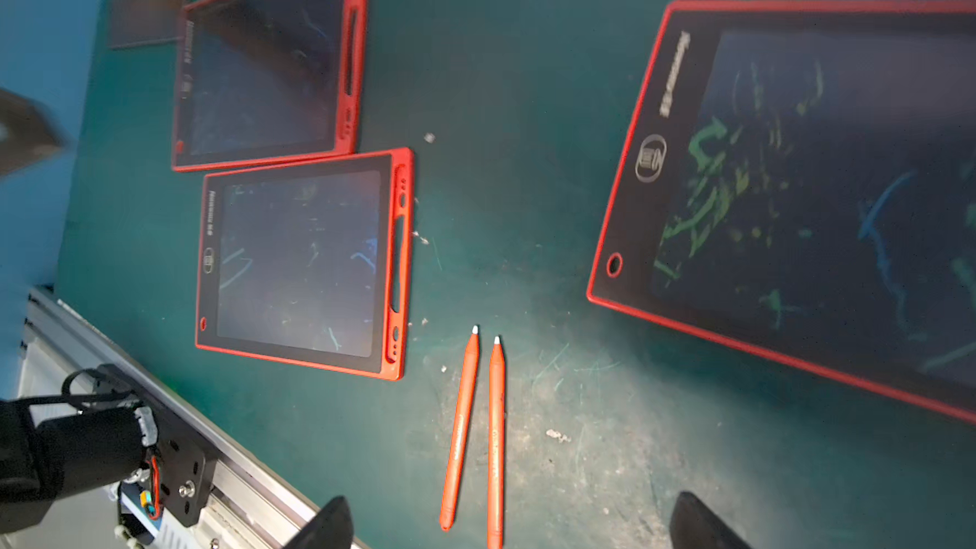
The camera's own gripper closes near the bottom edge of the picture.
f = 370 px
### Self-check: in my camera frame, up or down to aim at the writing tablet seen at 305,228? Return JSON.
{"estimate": "up"}

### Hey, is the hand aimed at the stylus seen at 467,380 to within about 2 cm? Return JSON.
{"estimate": false}

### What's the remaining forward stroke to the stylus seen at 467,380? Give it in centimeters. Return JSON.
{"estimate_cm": 12.2}

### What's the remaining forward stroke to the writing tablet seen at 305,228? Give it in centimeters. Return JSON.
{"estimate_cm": 21.5}

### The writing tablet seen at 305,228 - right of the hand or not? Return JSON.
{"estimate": false}

